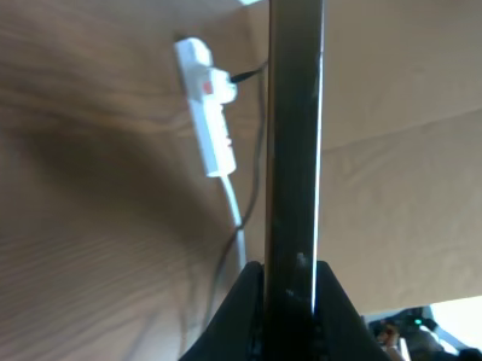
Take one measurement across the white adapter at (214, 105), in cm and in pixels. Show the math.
Real span ≈ 20.3 cm
Opposite edges: (198, 39), (231, 172)
Apparent span = sqrt((231 - 198)^2 + (172 - 39)^2) = 137 px
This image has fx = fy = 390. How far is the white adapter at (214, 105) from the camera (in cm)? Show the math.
Depth = focal length * real span / apparent span = 390 * 20.3 / 137 = 57.8 cm
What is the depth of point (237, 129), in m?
0.733
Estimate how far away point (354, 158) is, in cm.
94.2
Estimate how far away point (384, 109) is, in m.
0.908
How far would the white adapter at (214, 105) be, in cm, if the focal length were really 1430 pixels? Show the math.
Depth = focal length * real span / apparent span = 1430 * 20.3 / 137 = 211.9 cm
